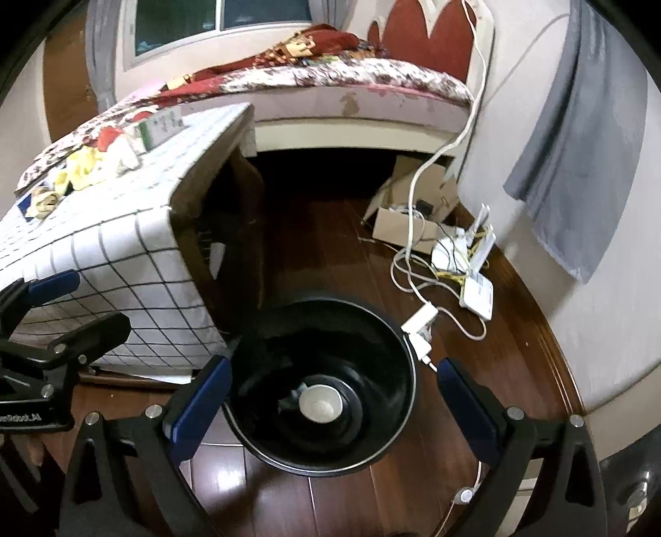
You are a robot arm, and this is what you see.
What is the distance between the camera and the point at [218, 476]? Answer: ~0.355 m
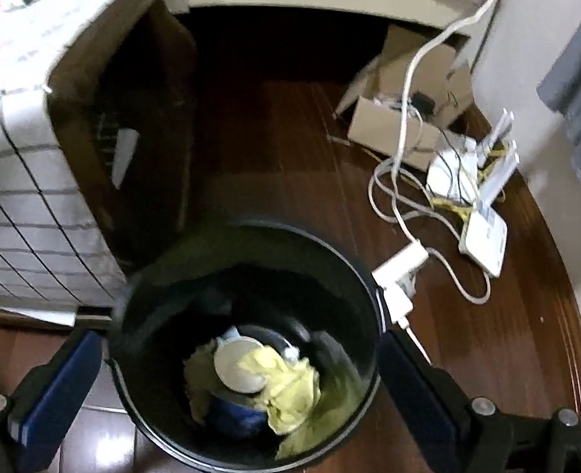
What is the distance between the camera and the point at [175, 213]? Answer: ~0.526 m
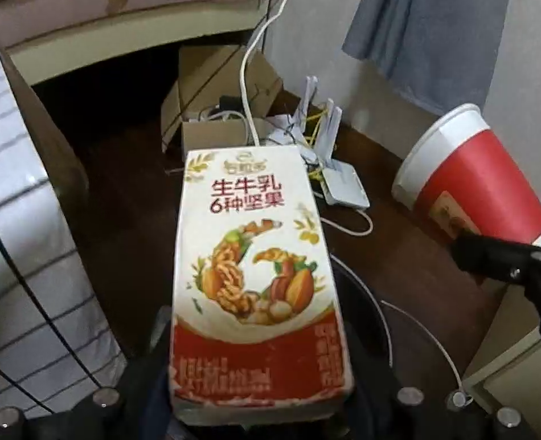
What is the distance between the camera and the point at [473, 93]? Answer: ~0.485 m
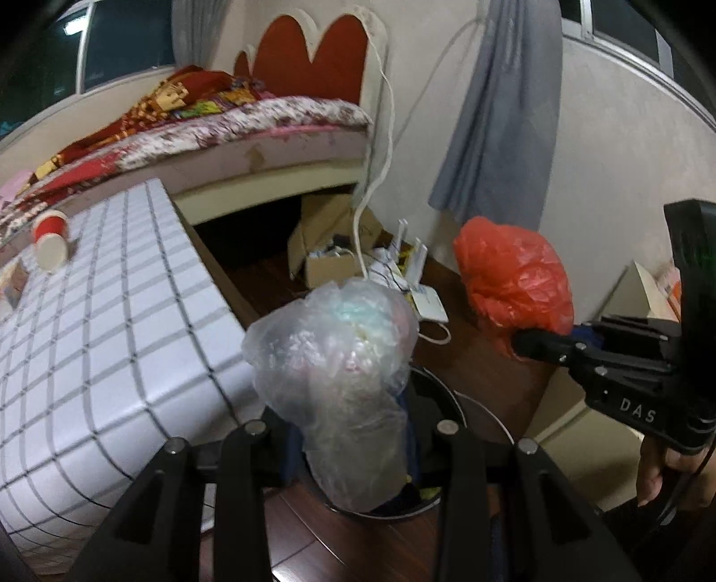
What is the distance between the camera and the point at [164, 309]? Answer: ~0.170 m
